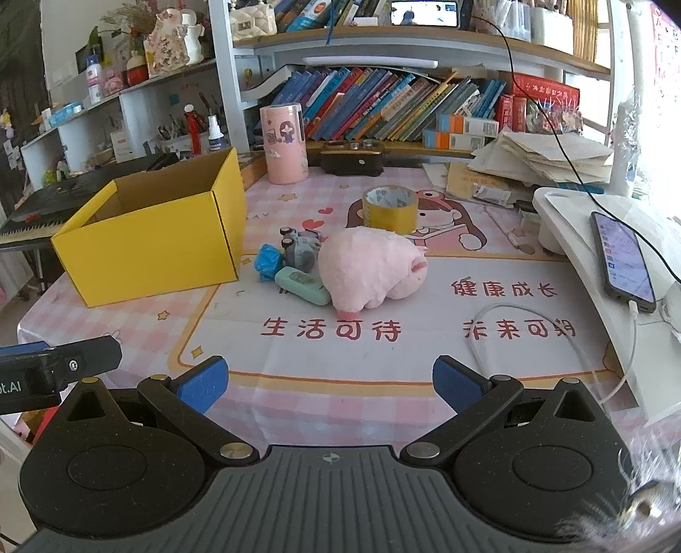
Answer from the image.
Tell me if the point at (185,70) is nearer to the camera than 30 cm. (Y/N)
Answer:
N
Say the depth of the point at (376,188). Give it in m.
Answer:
The camera is 0.473 m from the point at (376,188).
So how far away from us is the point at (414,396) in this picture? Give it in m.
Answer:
The camera is 0.239 m from the point at (414,396).
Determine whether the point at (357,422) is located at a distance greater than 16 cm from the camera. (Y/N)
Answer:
Y
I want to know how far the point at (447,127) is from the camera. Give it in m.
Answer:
I'd estimate 0.628 m.
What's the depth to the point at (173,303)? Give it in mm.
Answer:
Looks like 354 mm.
